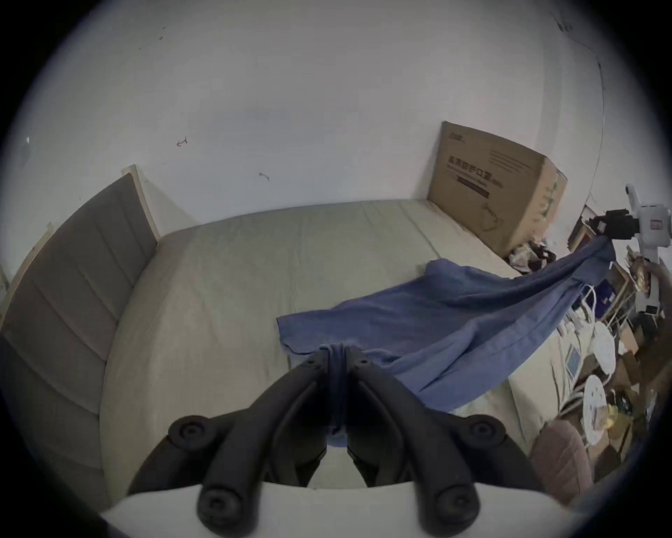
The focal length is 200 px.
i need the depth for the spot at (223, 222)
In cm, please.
79.3

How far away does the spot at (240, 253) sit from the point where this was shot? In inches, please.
24.3

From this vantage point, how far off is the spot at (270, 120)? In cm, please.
61.5

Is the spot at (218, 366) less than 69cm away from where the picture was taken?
Yes

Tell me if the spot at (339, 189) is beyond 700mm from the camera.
Yes

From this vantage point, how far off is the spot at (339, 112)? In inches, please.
26.3

